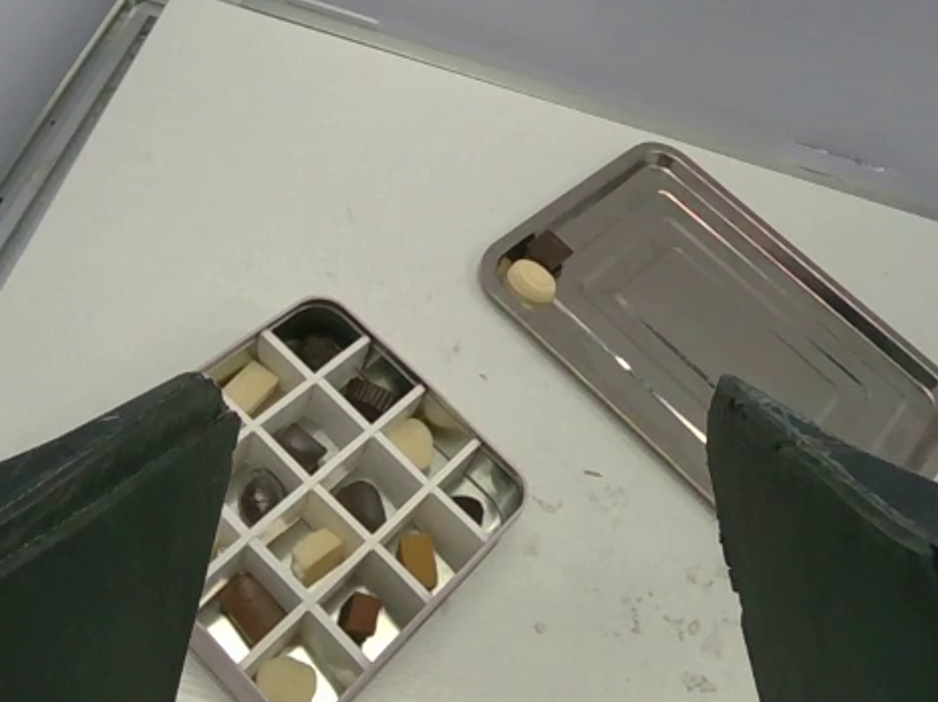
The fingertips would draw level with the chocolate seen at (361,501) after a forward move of 13.2 cm.
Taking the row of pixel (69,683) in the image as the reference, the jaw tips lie above it.
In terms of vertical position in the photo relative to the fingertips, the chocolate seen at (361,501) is further down.
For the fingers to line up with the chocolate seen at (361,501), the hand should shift 6.8 cm to the left.
